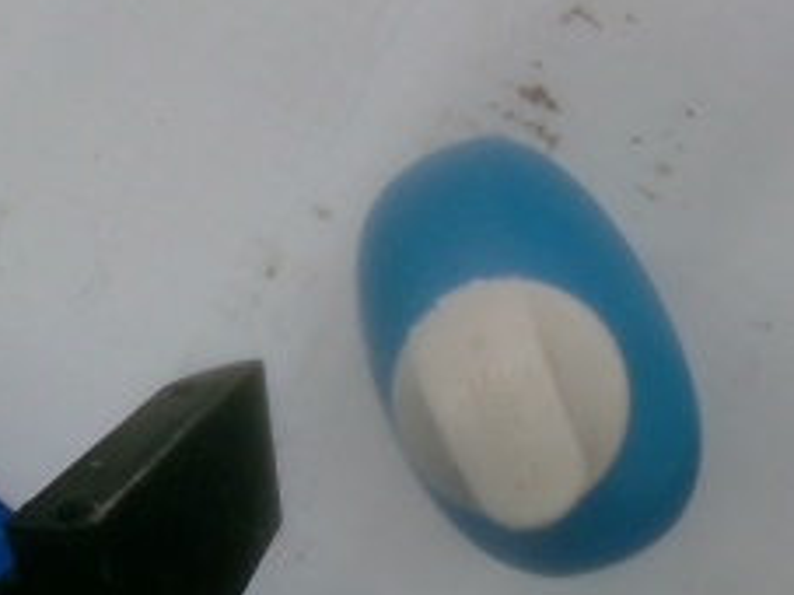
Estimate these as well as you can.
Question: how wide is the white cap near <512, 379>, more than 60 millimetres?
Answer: No

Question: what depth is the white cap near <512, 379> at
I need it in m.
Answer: ~0.096 metres

